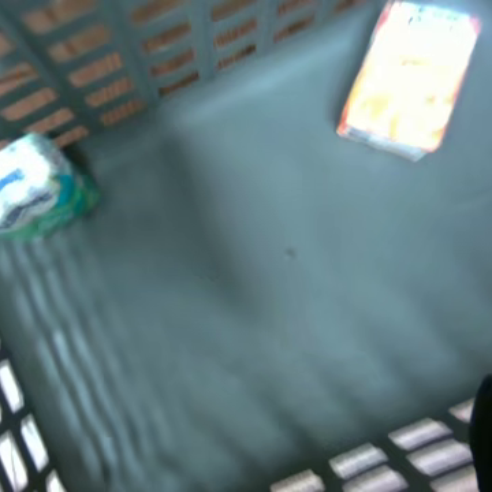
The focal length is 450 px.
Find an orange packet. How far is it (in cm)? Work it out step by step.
Location: (417, 60)
Opposite edges: (364, 61), (458, 93)
Size in pixels = sqrt((458 - 364)**2 + (93 - 61)**2) = 99 px
Physical size ~ 5.4 cm
Depth = focal length * physical size / size in pixels = 450 * 5.4 / 99 = 24.5 cm
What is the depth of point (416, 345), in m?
0.263
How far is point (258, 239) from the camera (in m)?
0.275
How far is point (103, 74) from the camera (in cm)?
21.4
